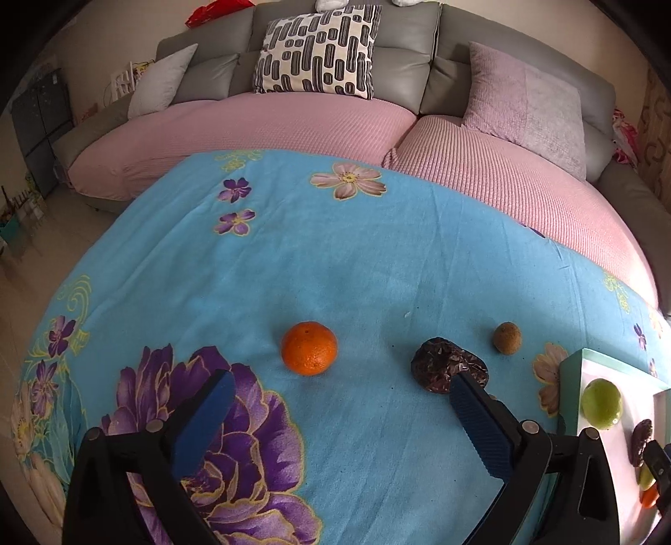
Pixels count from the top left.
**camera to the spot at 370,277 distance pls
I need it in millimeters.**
204 mm.

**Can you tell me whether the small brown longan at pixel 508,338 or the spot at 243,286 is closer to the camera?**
The small brown longan at pixel 508,338.

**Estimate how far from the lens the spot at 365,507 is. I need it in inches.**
4 in.

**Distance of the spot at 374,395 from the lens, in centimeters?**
15 cm.

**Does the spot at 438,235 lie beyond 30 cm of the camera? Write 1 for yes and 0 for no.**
0

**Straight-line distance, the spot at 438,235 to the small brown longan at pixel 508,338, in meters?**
0.12 m.

